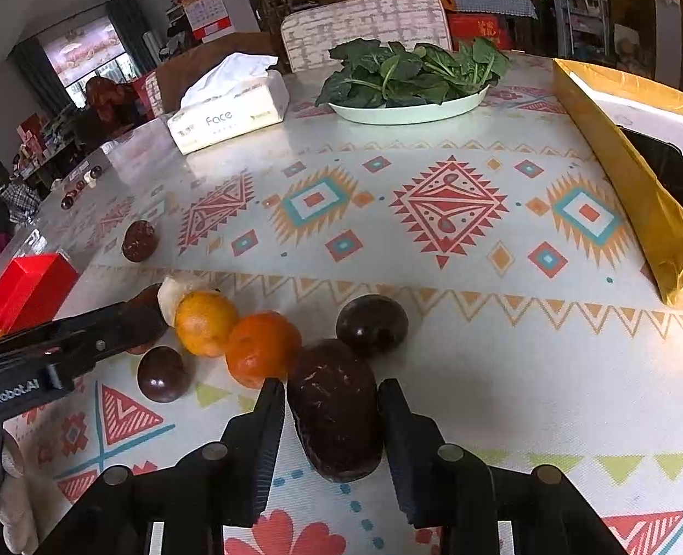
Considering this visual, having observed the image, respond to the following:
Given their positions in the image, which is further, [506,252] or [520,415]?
[506,252]

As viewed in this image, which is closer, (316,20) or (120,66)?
(316,20)

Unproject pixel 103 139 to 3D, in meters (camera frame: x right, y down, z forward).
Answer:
(-2.476, -1.526, 2.693)

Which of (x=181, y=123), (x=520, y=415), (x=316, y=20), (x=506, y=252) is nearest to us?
(x=520, y=415)

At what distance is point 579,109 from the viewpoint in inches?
8.33

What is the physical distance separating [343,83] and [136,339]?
0.283 m

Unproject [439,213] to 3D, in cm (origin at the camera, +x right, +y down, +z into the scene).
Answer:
(5.8, -3.8, 19.1)

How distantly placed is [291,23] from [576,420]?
0.929m

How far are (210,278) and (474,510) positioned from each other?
0.629ft

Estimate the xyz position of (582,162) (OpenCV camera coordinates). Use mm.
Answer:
(181, -90, 196)

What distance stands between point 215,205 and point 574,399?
276mm

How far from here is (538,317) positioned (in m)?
0.131

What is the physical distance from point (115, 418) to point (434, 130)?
1.034 ft

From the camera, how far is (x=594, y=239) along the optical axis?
0.150 meters

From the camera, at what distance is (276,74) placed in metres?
0.356

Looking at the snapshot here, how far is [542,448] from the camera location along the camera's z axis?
95 mm

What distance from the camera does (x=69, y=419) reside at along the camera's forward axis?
15.2 centimetres

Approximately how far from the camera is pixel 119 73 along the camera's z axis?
426.6cm

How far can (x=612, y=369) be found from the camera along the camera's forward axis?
10.4cm

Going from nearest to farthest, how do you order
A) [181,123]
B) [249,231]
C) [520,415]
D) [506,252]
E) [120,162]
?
1. [520,415]
2. [506,252]
3. [249,231]
4. [181,123]
5. [120,162]

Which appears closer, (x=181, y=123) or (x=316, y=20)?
(x=181, y=123)

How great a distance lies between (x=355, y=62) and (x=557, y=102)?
218mm

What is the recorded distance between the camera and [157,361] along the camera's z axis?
13.9cm
